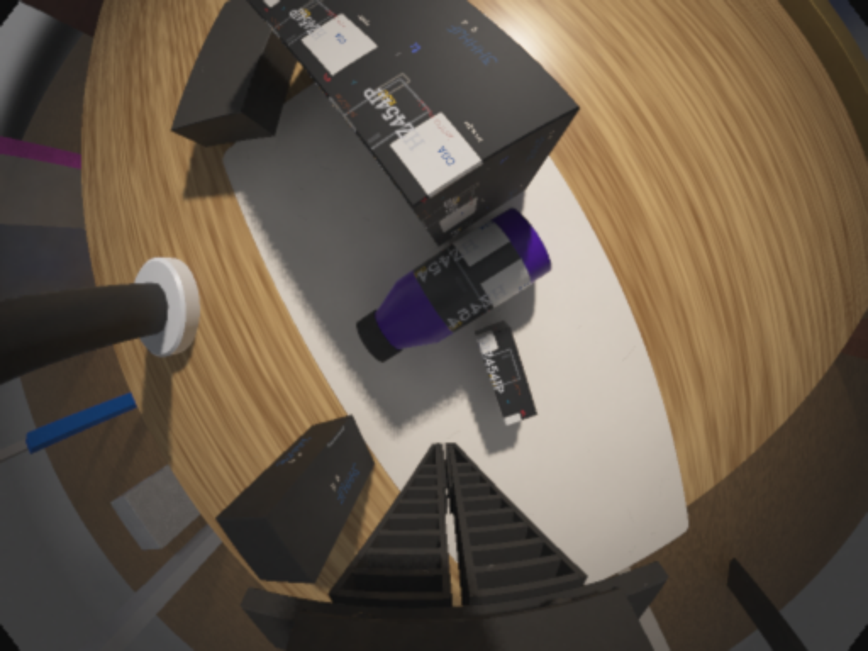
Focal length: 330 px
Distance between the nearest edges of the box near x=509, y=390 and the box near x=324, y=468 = 10 cm
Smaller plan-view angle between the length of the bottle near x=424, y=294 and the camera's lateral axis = 33°
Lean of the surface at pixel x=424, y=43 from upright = 90°
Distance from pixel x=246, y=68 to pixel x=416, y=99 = 18 cm
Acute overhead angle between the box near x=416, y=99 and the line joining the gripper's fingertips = 57°
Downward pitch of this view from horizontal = 81°
